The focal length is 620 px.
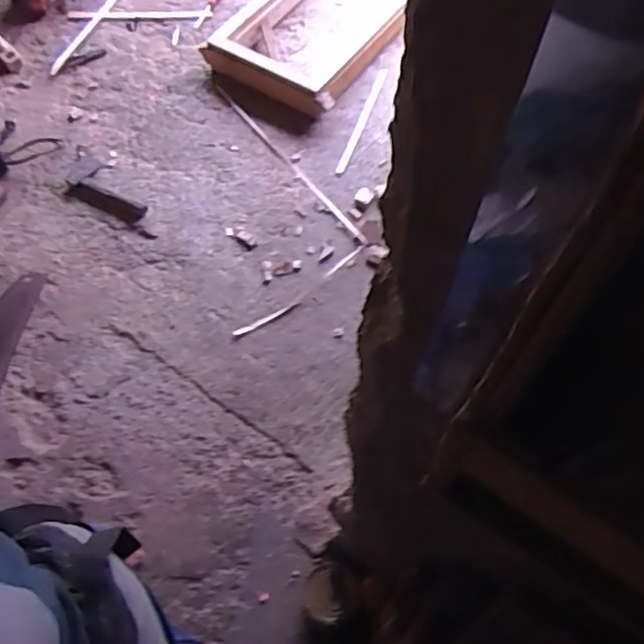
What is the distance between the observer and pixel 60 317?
1.64 meters

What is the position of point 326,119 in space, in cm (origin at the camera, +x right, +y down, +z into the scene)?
(1.3, -65.7, 202.7)

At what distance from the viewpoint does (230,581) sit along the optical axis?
4.443 feet

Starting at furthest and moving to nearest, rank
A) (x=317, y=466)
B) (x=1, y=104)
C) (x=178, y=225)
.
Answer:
(x=1, y=104) > (x=178, y=225) > (x=317, y=466)

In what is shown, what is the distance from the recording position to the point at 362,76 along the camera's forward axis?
2150mm

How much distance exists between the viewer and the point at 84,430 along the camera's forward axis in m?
1.50

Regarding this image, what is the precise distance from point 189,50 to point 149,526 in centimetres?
159.9

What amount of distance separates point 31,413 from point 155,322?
36.9 cm

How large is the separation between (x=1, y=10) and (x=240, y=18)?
849mm

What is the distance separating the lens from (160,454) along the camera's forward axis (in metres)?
1.49

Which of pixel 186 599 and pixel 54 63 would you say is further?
pixel 54 63

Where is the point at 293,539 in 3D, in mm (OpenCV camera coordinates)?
(-63, 487, 1398)

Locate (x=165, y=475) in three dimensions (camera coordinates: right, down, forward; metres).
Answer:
(-0.365, 0.359, 1.461)

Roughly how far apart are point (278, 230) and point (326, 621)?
3.457 ft

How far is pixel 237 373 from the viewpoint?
1.58 meters

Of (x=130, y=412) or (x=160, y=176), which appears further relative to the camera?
(x=160, y=176)

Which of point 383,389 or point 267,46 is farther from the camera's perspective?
point 267,46

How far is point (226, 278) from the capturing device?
5.676 ft

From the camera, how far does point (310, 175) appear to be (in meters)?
1.93

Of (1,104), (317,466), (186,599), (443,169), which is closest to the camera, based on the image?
(443,169)

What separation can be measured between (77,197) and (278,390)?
850mm

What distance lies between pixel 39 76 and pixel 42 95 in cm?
10.3

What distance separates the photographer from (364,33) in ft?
7.66
